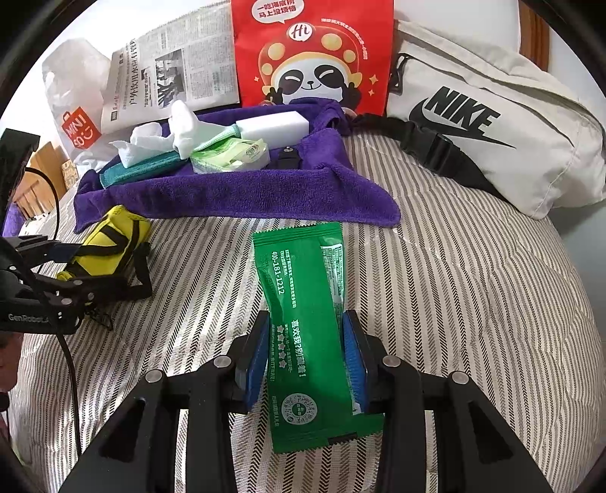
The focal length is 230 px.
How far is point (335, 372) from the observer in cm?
9.9

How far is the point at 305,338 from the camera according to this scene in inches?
4.21

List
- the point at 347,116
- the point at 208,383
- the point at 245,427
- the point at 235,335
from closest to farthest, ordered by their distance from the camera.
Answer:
the point at 208,383 → the point at 245,427 → the point at 235,335 → the point at 347,116

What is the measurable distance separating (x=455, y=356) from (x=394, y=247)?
0.086m

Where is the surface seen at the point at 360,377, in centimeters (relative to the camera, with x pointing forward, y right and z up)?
(7.6, 1.9, -4.4)

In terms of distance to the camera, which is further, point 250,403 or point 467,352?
point 467,352

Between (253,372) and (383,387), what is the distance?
0.046 meters

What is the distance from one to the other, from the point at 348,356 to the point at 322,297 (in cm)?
3.2

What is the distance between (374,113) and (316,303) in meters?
0.309

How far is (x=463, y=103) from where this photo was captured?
0.590 ft

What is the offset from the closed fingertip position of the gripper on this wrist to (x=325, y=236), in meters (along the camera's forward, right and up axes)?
(0.004, 0.009, 0.049)

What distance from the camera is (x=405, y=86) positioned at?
0.231 meters

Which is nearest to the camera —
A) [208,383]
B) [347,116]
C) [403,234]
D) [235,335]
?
[208,383]

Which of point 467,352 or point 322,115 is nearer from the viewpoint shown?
point 467,352

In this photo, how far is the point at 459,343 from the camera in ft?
0.361

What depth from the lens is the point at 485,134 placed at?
17.7 cm

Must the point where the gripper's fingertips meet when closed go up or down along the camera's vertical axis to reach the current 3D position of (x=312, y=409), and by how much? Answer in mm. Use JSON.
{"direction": "down", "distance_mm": 32}

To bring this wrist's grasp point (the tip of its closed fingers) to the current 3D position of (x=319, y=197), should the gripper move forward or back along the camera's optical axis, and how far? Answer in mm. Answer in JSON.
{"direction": "forward", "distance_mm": 35}

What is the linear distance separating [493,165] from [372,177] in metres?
0.154

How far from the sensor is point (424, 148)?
227mm

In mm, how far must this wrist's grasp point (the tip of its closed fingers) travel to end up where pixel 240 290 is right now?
48

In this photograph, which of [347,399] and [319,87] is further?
[319,87]

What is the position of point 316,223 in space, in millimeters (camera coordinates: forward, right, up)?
(175, 6, 26)

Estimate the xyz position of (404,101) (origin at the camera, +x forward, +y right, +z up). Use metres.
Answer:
(0.244, 0.131, 0.212)

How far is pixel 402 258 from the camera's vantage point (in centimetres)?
15.2

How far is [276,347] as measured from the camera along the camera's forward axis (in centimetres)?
10.6

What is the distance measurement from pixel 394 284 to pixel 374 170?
0.144 m
